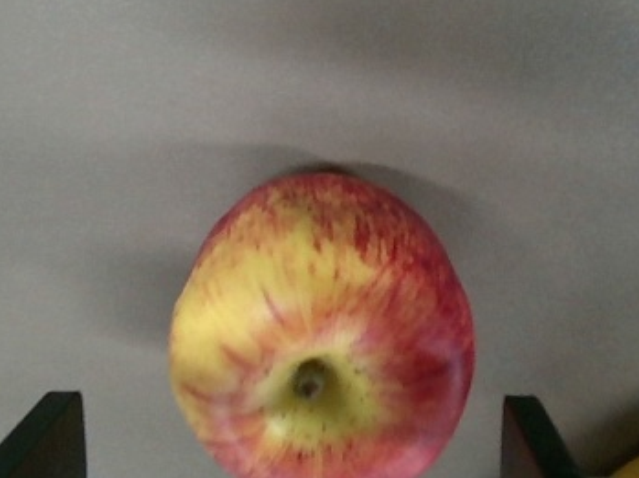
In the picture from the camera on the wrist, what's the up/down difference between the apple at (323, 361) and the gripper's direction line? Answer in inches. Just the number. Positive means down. -0.7
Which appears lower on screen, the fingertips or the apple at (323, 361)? the fingertips
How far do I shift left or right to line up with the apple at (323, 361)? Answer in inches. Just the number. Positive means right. +0.3
